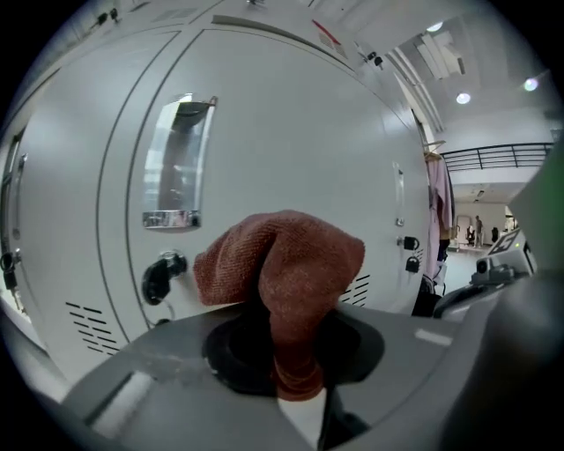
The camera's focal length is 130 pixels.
Prompt: What distance is the rust-brown cloth seen at (x=284, y=265) from the camera at?
Response: 6.5 centimeters

Prompt: In this picture, how far from the camera is the grey locker door seen at (x=291, y=133)?
Response: 10.5 centimeters

Prompt: Okay, the spot at (x=383, y=298) versus the spot at (x=197, y=159): which one's closer to the camera?
Response: the spot at (x=197, y=159)

Prompt: Please report the distance between the lens and the spot at (x=384, y=122).
Response: 16.7 centimeters

Prompt: Looking at this photo, what's the depth of the spot at (x=396, y=284)?
Response: 20.4 centimeters

Prompt: Using depth, how far is the grey locker door seen at (x=291, y=133) from the spot at (x=189, y=306)?
Response: 16.8 centimeters

Prompt: Measured from the camera, is the spot at (x=355, y=186) farther than the spot at (x=189, y=306)?
Response: yes

